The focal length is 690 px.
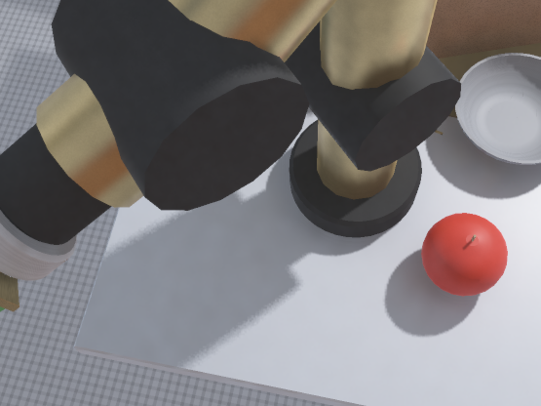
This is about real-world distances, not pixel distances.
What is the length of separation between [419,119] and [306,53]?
100 millimetres

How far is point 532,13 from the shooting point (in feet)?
2.342

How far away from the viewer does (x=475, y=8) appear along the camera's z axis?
69.3 centimetres

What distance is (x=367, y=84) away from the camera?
487mm

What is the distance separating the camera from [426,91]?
489mm

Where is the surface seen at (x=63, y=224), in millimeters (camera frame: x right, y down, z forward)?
(-116, 12, 384)

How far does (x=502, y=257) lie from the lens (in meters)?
0.605

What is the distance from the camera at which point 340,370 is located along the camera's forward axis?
2.059ft

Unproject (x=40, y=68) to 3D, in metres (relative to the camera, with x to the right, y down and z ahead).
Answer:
(-0.632, -0.368, 1.881)

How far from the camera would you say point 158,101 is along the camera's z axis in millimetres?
319

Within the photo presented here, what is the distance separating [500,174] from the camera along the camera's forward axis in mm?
702

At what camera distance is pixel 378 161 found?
1.794 feet

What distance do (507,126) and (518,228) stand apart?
11.3cm

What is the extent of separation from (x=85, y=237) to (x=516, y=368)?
124.2 centimetres

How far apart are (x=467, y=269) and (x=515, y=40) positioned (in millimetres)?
298

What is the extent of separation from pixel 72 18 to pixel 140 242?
1.195 ft

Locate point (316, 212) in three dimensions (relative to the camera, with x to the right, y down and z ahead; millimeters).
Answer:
(44, 9, 659)
